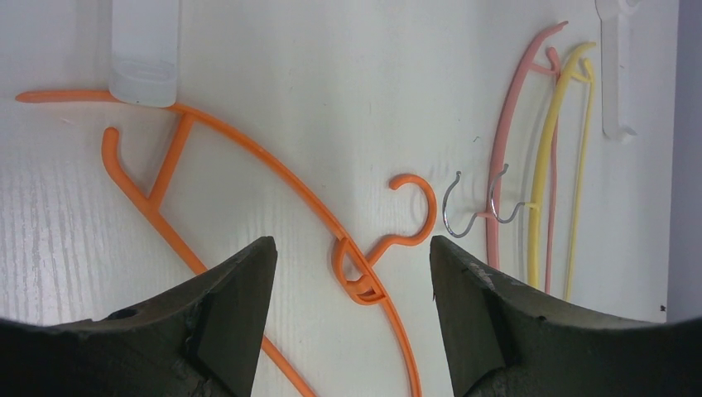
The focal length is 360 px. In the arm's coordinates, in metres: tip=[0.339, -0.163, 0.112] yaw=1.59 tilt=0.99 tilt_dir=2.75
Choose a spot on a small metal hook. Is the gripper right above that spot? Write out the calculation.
Small metal hook: pixel (522, 203)
Where the gripper would land: (273, 227)
Gap right in the picture ≈ 0.241 m
Gap up in the picture ≈ 0.012 m
Picture right, in the arm's axes = (cos(yaw), sin(yaw)) = (cos(1.59), sin(1.59)) = (-0.019, 1.000)
Picture up, in the arm's axes = (-sin(yaw), cos(yaw)) = (-1.000, -0.019)
Move = gap right × picture right + gap up × picture up = 0.241 × (-0.019, 1.000) + 0.012 × (-1.000, -0.019) = (-0.017, 0.241) m
Target = tip + move = (0.339, -0.163) + (-0.017, 0.241) = (0.322, 0.078) m
Length of the move = √((-0.017)² + 0.241²) = 0.242 m
Lined up (within 0.02 m)? 0.242 ≥ 0.02, so no
